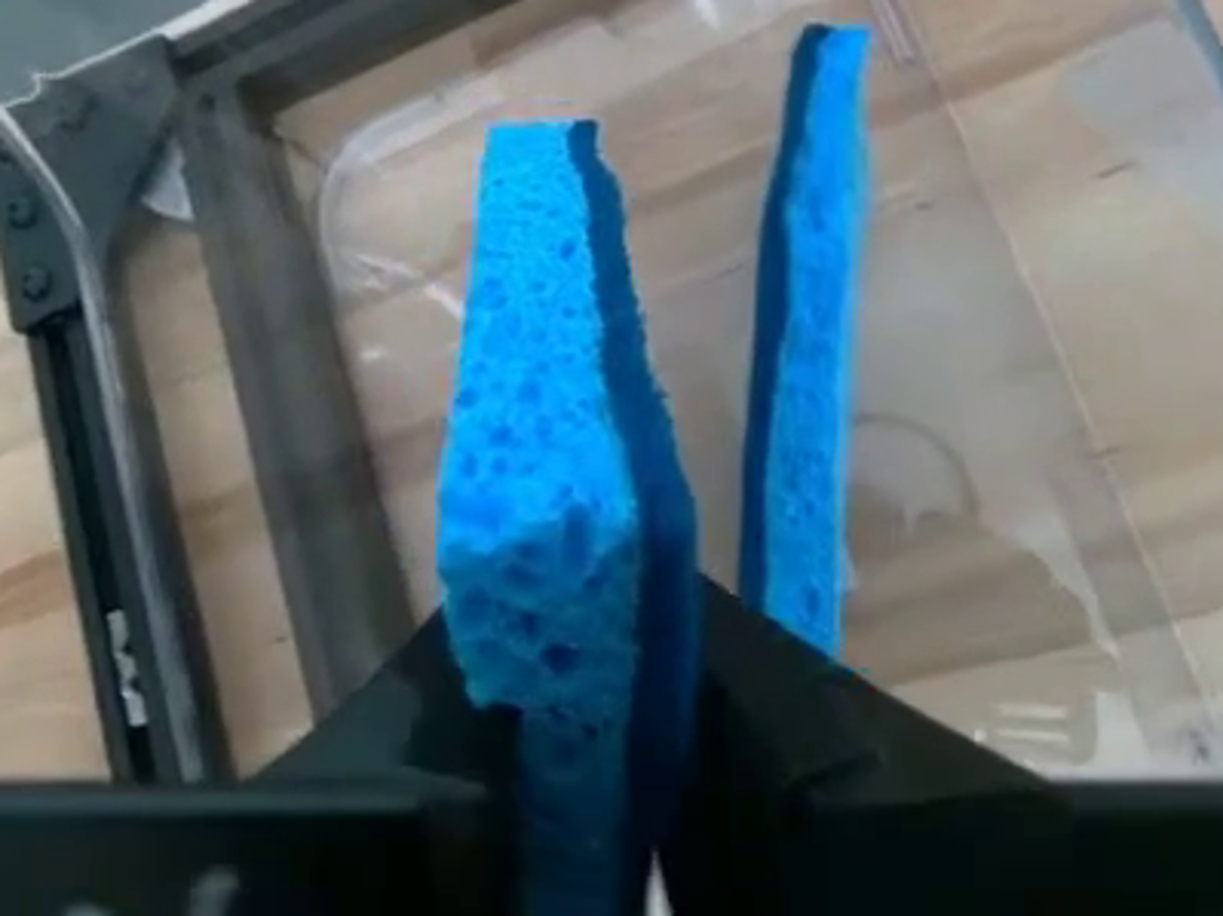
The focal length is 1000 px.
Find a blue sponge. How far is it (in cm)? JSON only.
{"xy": [813, 209], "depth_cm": 15.4}
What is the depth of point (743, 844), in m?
0.069
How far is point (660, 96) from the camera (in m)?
0.231
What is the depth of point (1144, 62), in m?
0.200
